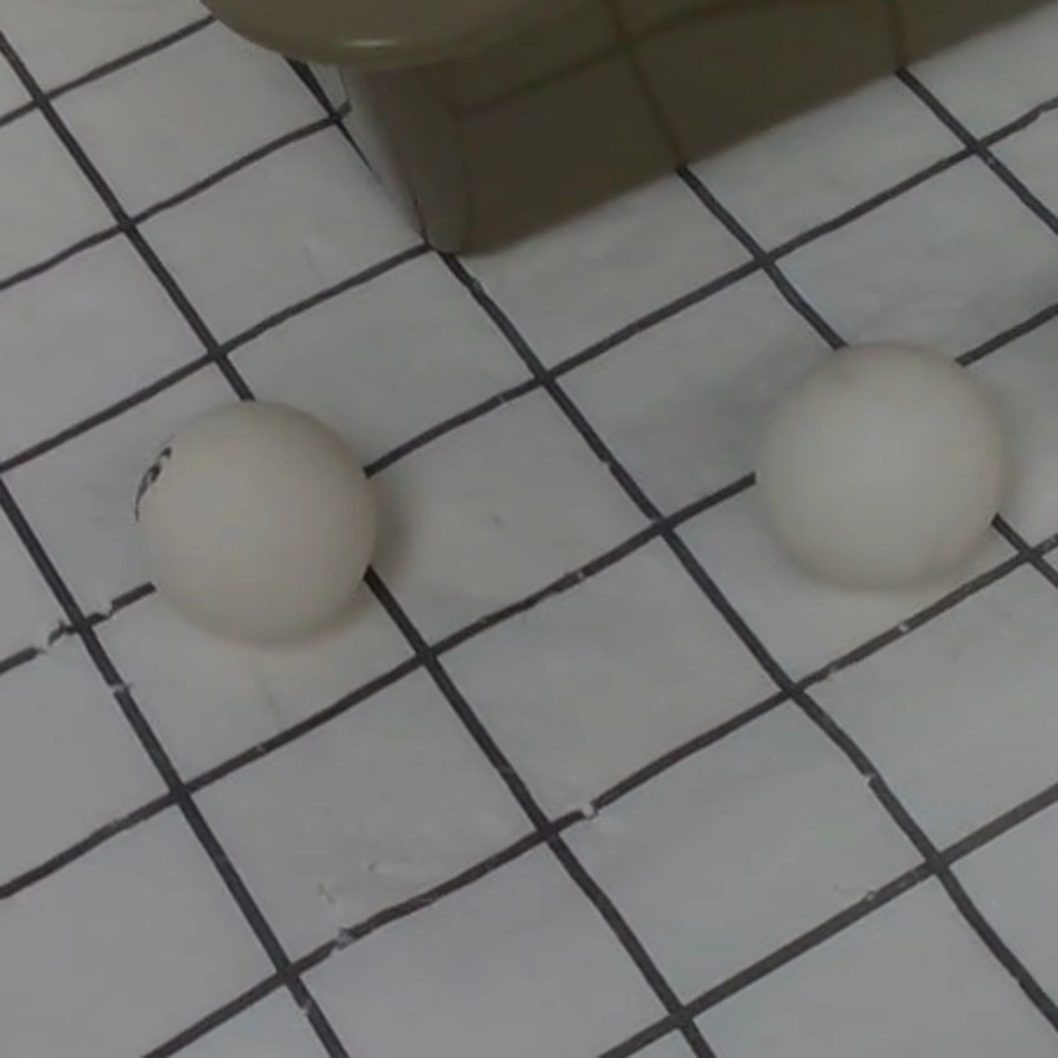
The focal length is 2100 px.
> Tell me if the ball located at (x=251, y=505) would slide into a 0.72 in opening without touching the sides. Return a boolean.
False
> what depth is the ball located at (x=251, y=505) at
33.6 cm
